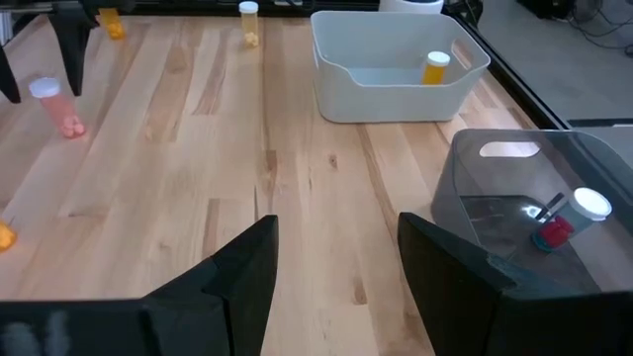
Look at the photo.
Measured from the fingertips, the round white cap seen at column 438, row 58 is 345 mm away.
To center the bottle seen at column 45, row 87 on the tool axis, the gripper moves 271 mm to the left and 27 mm up.
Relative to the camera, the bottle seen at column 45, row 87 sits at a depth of 308 mm.
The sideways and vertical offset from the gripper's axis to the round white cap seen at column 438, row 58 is 137 mm to the right and 52 mm up.
